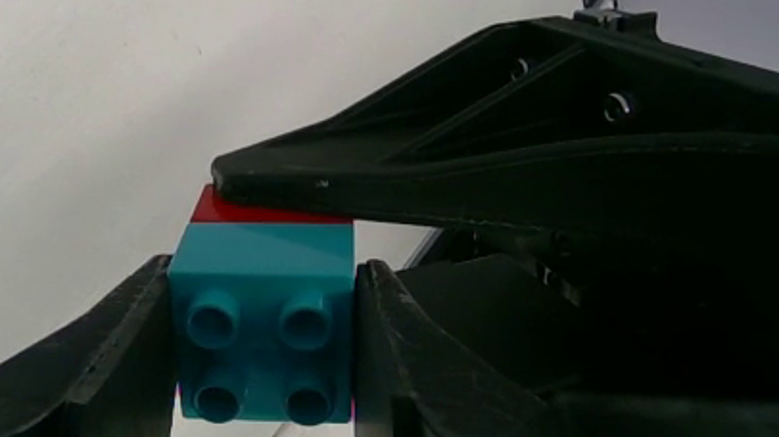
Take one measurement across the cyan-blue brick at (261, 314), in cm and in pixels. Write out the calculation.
Real size ≈ 3.6 cm
Edges: (261, 225), (261, 418)
Apparent size = 418 - 225 = 193 px
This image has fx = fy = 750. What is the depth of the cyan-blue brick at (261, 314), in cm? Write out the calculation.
Distance = focal length * real size / apparent size = 750 * 3.6 / 193 = 14.0 cm
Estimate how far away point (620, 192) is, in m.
0.119
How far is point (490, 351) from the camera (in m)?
0.158
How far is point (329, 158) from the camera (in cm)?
14.8
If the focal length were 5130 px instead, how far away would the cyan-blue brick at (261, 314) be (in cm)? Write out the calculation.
Distance = focal length * real size / apparent size = 5130 * 3.6 / 193 = 95.7 cm
